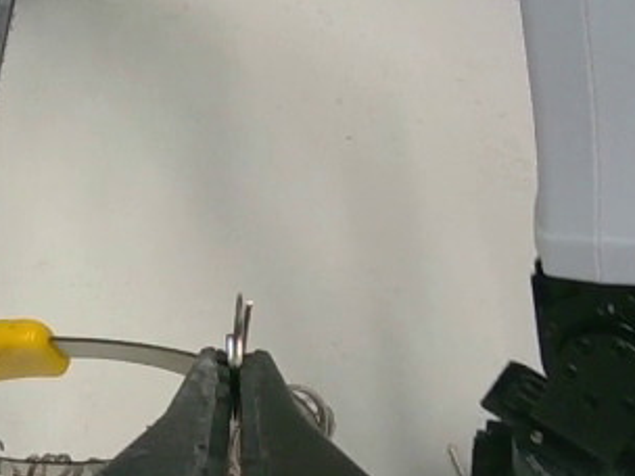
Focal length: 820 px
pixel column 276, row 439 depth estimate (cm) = 10
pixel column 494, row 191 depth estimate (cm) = 73
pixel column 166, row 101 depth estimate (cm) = 57
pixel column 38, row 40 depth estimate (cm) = 53
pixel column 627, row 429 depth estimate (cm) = 31
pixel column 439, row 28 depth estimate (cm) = 81
